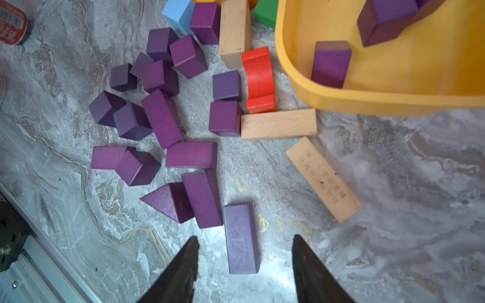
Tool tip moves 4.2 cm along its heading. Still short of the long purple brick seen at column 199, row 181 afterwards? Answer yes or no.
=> Yes
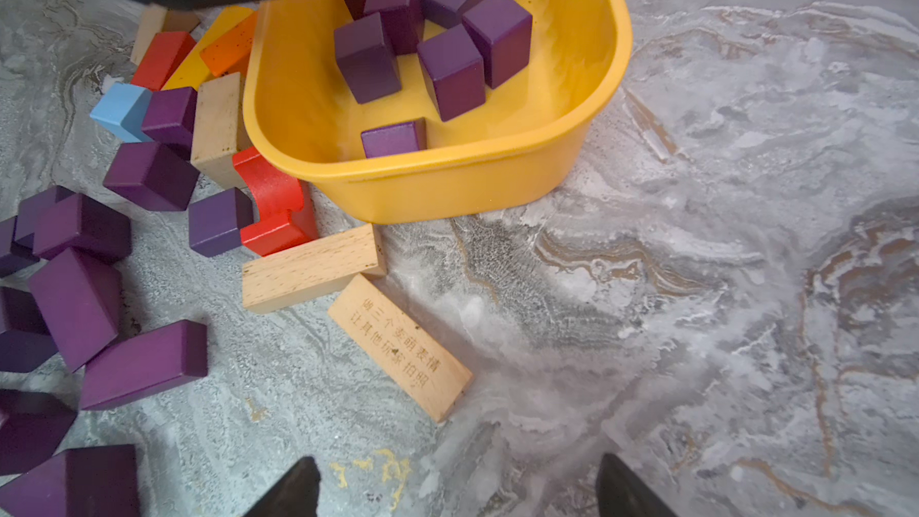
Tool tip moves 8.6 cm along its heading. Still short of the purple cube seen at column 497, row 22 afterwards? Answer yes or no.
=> Yes
